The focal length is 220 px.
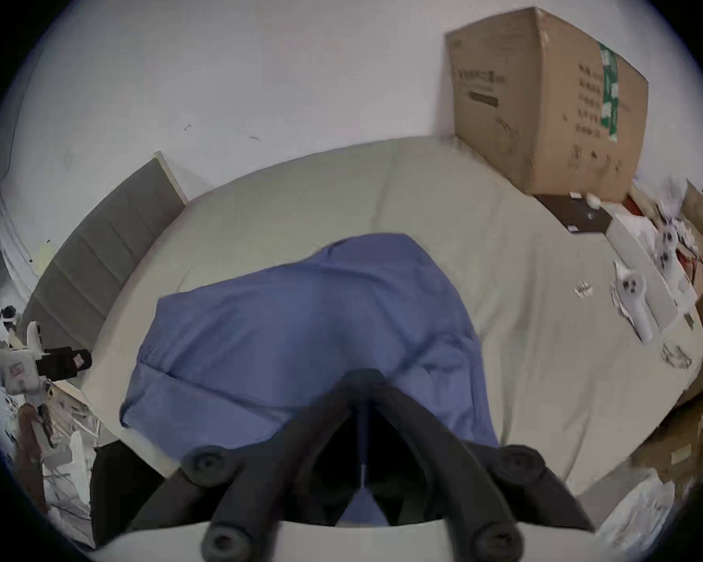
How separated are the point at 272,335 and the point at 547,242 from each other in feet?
1.792

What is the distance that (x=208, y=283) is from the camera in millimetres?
446

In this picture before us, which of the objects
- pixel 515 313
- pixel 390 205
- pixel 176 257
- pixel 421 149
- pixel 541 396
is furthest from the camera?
pixel 421 149

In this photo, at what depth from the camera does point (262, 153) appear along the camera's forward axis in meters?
0.889

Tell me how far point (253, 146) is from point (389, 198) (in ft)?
2.502

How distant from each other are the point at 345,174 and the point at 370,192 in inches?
7.02

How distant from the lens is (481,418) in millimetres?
192

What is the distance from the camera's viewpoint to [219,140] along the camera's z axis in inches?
31.20

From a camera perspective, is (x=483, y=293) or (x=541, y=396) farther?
(x=483, y=293)

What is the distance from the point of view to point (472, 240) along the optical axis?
1.246ft

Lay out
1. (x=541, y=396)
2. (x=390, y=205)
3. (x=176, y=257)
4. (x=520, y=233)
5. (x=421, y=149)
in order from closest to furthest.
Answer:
(x=541, y=396) → (x=520, y=233) → (x=390, y=205) → (x=176, y=257) → (x=421, y=149)

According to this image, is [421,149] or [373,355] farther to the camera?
[421,149]

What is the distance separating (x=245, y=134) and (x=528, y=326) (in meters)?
1.175

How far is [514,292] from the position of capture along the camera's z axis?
0.291 metres

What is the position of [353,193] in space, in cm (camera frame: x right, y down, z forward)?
(0.5, -23.7, 57.6)

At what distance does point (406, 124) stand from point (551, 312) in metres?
0.992

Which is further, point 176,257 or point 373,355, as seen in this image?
point 176,257

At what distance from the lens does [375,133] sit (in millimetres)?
889

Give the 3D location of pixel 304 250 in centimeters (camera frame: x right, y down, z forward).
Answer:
(-9.5, -6.1, 44.6)

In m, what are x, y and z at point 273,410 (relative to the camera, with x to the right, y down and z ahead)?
(-0.099, 0.162, 0.241)

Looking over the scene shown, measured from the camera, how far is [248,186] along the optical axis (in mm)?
836

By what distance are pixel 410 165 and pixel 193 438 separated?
85.5 cm

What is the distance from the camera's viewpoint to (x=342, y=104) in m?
0.776
